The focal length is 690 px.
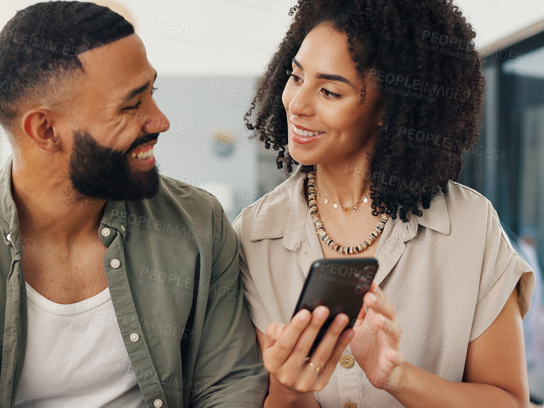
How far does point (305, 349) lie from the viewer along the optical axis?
1.11 m

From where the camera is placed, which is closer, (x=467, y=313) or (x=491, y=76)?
(x=467, y=313)

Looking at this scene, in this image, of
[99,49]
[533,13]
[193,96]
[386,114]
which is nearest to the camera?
[99,49]

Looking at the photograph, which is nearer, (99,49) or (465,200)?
(99,49)

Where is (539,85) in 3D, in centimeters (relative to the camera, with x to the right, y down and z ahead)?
(158, -70, 426)

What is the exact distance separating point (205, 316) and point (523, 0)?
10.4 ft

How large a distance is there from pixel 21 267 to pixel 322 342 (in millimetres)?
576

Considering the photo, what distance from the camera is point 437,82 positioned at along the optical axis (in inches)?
58.8

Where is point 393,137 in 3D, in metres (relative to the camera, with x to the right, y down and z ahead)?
(0.26, -0.14, 1.50)

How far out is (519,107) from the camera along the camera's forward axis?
4531 mm

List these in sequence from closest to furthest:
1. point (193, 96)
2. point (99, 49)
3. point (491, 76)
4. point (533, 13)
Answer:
point (99, 49) → point (533, 13) → point (491, 76) → point (193, 96)

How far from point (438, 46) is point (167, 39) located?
4.56m

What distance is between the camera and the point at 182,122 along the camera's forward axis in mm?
5845

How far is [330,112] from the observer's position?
1.41 meters

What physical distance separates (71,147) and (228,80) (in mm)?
4657

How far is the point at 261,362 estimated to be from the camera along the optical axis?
1.45 m

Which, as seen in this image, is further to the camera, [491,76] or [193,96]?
[193,96]

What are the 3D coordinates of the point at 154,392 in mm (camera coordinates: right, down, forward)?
(-227, 366, 1334)

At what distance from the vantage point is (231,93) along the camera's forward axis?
5895 millimetres

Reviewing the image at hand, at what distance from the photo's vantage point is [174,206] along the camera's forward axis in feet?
4.85

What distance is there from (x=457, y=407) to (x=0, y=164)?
5.10 meters

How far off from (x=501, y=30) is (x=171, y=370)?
3.52m

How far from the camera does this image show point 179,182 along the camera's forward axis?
5.28 ft
